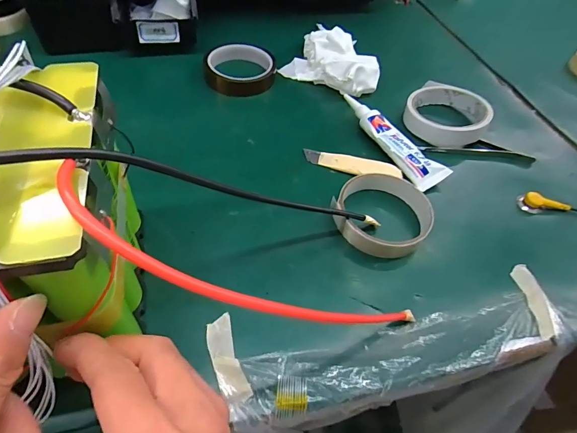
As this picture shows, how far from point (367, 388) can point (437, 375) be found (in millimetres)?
52

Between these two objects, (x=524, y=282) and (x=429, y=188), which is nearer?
(x=524, y=282)

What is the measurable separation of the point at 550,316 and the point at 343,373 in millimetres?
175

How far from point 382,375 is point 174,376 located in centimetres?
15.2

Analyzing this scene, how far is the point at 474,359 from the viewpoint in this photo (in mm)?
270

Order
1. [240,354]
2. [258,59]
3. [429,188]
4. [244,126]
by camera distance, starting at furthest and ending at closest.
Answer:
[258,59]
[244,126]
[429,188]
[240,354]

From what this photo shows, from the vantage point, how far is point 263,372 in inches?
9.75

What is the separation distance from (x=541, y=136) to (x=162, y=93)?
1.461 ft

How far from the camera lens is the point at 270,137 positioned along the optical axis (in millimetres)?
405

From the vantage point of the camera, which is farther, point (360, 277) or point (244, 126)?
point (244, 126)

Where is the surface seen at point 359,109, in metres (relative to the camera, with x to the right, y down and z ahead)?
(0.079, -0.120, 0.416)

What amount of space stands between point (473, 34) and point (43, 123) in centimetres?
64.6

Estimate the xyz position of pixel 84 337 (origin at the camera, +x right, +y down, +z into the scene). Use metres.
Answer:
(-0.097, 0.058, 0.166)

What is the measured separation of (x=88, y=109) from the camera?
7.31 inches

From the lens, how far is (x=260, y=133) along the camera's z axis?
1.340 feet

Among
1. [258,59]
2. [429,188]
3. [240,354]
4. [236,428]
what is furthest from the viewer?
[258,59]

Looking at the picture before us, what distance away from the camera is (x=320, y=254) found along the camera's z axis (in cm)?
31.8

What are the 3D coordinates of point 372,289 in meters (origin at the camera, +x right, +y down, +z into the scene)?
(0.068, 0.060, 0.301)

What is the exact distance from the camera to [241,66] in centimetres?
46.7

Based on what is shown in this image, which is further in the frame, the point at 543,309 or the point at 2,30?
the point at 2,30

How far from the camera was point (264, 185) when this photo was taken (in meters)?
0.347

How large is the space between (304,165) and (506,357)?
233mm

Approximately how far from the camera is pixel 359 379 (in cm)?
25.3
